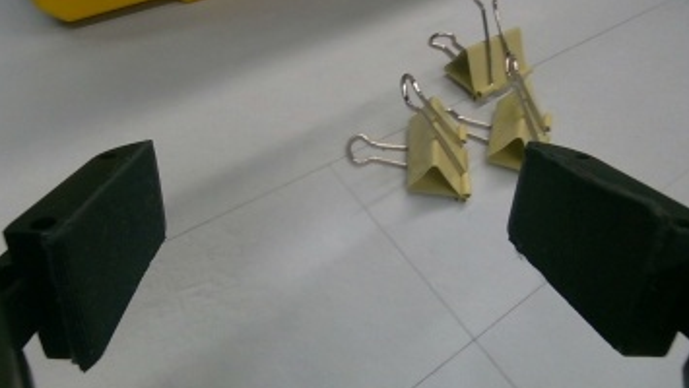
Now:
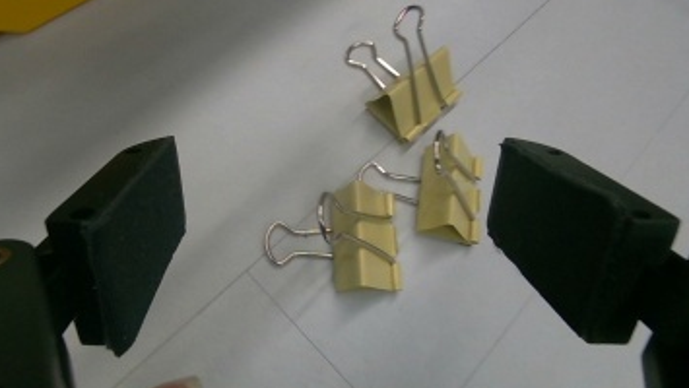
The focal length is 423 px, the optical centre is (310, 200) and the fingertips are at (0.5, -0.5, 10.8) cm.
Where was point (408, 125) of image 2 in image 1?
[482, 83]
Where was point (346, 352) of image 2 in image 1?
[412, 240]
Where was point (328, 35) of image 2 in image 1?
[417, 26]
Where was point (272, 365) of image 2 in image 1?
[342, 236]
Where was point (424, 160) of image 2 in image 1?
[495, 112]
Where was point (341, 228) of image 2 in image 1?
[416, 146]
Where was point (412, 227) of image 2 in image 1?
[482, 159]
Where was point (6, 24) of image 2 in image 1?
out of view
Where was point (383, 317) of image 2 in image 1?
[450, 220]
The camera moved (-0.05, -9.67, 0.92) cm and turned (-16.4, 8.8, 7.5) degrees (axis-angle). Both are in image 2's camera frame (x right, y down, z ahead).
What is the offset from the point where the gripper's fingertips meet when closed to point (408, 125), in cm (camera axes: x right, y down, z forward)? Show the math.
In image 1: (482, 83)
Lens distortion: small
With the camera's turn undone = (482, 83) rotated by (16.4, -8.8, -7.5) degrees = (402, -73)
Shift in y = -73 - 125 = -198 px
Pixels from centre = -73 - 200 = -273 px
Depth = (focal length · move down - pixels from centre · move ahead) / shift = (423 · (-9.67) - (-273) · 0.92) / (-198) = (-4090.41 - (-251.16)) / (-198) = -3839.25 / (-198) = 19.4 cm
Right of the camera = (x - centre x) · depth / focal length = (408 - 310) · 19.4 / 423 = 4.5 cm
Down from the camera = (y - centre y) · depth / focal length = (125 - 200) · 19.4 / 423 = -3.4 cm
From the fingertips = (right, down, depth) - fingertips = (4.5, -3.4, 19.4) - (0.5, -0.5, 10.8) = (4.0, -2.9, 8.6) cm
Would closing now pinch that exact spot? no
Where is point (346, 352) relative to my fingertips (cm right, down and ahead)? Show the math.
In image 1: (412, 240)
Lens distortion: small
With the camera's turn undone = (412, 240) rotated by (16.4, -8.8, -7.5) degrees = (342, 109)
Shift in y = 109 - 352 = -243 px
Pixels from centre = 109 - 200 = -91 px
Depth = (focal length · move down - pixels from centre · move ahead) / shift = (423 · (-9.67) - (-91) · 0.92) / (-243) = (-4090.41 - (-83.72)) / (-243) = -4006.69 / (-243) = 16.5 cm
Right of the camera = (x - centre x) · depth / focal length = (346 - 310) · 16.5 / 423 = 1.4 cm
Down from the camera = (y - centre y) · depth / focal length = (352 - 200) · 16.5 / 423 = 5.9 cm
From the fingertips = (right, down, depth) - fingertips = (1.4, 5.9, 16.5) - (0.5, -0.5, 10.8) = (0.9, 6.4, 5.7) cm
Would closing now pinch that exact spot? no
